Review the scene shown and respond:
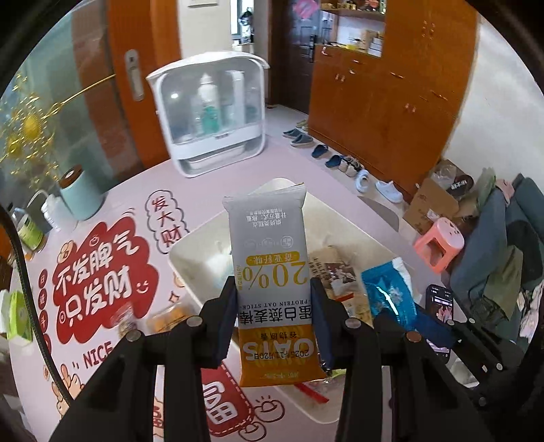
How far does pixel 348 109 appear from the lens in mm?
1580

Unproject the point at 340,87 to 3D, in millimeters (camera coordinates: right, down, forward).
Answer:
(633, -1296, 1499)

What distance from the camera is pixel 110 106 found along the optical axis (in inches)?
15.11

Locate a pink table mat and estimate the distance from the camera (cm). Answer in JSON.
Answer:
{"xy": [102, 272], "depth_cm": 34.2}

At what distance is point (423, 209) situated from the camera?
1234mm

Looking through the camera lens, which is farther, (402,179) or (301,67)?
(301,67)

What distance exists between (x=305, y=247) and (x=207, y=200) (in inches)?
15.69

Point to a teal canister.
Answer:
[80, 193]

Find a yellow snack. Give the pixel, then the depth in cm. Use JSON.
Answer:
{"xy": [170, 316], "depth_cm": 26.5}

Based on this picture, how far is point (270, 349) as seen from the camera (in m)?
0.10

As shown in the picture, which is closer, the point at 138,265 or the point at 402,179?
the point at 138,265

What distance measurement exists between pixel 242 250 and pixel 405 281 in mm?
128

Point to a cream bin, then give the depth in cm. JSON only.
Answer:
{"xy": [190, 244], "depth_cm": 30.9}

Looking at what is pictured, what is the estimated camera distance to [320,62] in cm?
147.7

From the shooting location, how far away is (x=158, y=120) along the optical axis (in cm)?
49.4

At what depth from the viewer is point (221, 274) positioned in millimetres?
351

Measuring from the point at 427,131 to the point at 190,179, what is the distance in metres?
1.59

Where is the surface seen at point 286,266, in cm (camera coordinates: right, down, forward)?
(0.8, 2.0, 11.1)

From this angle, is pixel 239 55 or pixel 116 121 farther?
pixel 116 121

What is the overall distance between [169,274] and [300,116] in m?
2.85

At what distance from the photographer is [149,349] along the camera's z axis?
0.208 feet
